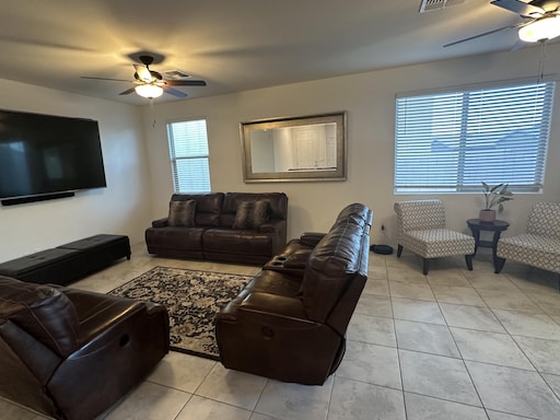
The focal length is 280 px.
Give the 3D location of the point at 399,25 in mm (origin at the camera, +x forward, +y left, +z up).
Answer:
(2590, -1071, 1669)

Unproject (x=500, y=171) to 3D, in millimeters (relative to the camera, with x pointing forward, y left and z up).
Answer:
(3854, -2883, 511)

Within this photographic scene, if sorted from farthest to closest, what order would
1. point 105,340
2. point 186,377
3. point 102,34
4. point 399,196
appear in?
point 399,196 > point 102,34 > point 186,377 > point 105,340

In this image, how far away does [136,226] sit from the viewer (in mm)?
5157

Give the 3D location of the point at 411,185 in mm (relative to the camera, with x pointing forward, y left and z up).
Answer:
(4209, -1912, 360)

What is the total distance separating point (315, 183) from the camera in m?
4.55

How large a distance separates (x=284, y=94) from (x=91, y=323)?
3973 millimetres

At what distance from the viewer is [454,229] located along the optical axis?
4.07m

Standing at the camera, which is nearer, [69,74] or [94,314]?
[94,314]

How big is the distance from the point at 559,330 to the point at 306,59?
11.3 ft

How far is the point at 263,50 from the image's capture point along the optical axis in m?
2.94

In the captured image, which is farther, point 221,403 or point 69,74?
point 69,74

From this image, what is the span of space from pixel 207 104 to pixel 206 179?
1.35m

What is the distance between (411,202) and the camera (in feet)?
12.7

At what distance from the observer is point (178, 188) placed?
540 cm

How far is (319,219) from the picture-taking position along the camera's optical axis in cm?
466

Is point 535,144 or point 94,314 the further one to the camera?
point 535,144

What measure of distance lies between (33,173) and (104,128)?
140 centimetres

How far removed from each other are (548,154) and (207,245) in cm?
454

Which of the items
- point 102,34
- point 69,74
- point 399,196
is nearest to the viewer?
point 102,34

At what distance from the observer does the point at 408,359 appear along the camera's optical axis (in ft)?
6.68

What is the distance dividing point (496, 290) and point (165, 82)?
4174 millimetres

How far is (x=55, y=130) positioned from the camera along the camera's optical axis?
12.0 feet
